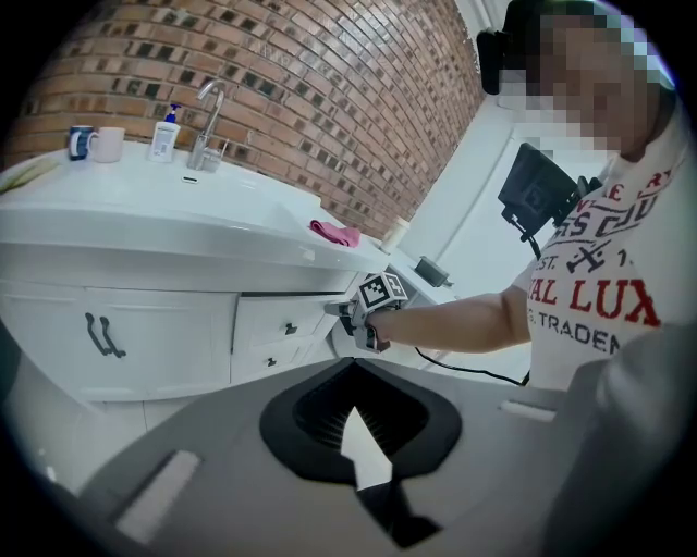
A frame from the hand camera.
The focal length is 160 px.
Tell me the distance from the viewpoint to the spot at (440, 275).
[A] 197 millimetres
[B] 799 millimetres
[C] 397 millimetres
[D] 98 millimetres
B
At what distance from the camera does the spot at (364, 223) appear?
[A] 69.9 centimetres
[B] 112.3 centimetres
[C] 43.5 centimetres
B
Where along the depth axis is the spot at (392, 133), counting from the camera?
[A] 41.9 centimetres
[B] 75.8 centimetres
B
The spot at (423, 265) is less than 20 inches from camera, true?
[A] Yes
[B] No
B
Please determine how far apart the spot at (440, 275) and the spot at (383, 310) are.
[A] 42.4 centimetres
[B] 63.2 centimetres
B
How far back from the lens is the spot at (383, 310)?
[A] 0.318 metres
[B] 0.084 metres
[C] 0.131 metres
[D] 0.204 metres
A
